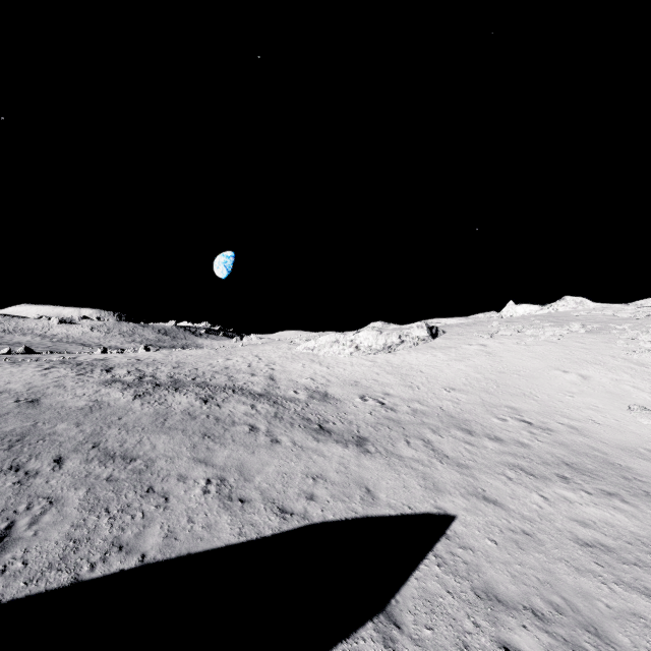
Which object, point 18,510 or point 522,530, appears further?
point 522,530

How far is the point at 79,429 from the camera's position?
12914mm

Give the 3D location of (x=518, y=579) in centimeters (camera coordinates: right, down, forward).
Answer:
(450, 593, 761)

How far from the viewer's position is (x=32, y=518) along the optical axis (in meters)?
7.93

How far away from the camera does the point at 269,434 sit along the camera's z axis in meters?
14.5

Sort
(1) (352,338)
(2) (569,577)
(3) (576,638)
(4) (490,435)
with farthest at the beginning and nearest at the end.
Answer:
(1) (352,338) → (4) (490,435) → (2) (569,577) → (3) (576,638)

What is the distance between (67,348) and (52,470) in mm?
76547

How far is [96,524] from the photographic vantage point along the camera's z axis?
800 cm

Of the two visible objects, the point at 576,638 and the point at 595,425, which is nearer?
the point at 576,638

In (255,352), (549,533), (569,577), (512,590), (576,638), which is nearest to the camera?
(576,638)

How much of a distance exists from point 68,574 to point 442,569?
26.7 ft

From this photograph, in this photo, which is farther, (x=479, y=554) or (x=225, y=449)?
(x=225, y=449)

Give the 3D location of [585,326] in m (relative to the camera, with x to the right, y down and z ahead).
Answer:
(24.95, 0.05, 31.25)

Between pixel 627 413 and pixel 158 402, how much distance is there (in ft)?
82.0

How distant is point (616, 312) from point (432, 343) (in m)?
19.9

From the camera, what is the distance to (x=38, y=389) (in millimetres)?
18438

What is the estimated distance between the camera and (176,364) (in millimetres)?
32281

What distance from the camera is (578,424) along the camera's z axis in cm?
1652

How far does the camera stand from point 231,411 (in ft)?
56.2

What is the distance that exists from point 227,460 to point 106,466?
12.4ft

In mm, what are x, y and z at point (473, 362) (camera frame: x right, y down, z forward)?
(12085, 3032, 26578)

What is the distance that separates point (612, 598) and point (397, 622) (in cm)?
506

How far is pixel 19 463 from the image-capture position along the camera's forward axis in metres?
10.1
